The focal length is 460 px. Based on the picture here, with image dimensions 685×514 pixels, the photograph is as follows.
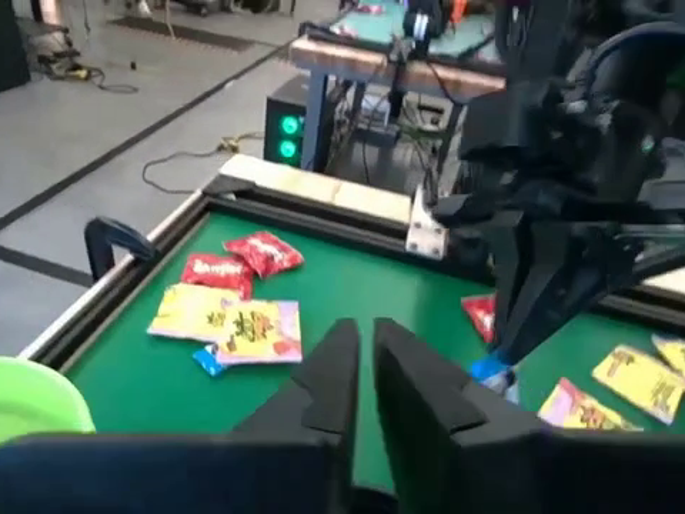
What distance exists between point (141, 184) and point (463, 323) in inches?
84.48

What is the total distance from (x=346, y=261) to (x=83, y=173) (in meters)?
2.199

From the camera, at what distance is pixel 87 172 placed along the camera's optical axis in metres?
2.321

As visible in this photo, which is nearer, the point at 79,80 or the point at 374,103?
the point at 374,103

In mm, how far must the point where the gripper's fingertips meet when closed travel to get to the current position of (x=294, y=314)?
388

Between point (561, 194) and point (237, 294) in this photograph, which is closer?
point (561, 194)

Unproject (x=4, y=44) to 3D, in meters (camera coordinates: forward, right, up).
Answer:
(2.883, -2.176, 1.365)

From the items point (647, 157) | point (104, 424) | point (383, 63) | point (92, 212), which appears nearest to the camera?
point (647, 157)

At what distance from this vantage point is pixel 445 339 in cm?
51.5

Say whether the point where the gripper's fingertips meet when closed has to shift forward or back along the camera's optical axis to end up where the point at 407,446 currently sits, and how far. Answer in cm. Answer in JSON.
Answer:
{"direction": "back", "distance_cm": 3.3}

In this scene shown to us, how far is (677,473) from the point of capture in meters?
0.037

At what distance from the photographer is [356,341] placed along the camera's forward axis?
0.092 meters

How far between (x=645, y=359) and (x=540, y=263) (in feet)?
1.220

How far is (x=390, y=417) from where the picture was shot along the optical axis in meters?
0.086

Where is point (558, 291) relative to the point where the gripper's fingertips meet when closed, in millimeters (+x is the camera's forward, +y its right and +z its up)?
(136, 107, 2)

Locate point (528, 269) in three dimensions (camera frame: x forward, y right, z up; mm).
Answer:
(261, 103, -7)

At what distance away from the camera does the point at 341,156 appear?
8.216 ft

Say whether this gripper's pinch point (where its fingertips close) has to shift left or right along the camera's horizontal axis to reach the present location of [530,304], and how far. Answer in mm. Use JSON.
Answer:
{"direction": "right", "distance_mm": 92}

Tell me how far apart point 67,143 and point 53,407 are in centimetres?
273.1

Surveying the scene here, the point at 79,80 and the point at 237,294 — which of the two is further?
the point at 79,80

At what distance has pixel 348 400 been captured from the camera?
0.220ft

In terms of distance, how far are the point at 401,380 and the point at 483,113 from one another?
0.673 ft

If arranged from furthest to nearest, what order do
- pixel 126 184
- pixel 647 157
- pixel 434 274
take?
pixel 126 184
pixel 434 274
pixel 647 157

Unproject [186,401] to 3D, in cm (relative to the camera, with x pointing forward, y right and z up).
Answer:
(40.6, -14.0, -12.9)

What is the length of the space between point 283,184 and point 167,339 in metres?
0.341

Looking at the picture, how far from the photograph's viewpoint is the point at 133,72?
358.2cm

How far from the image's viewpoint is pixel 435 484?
0.064m
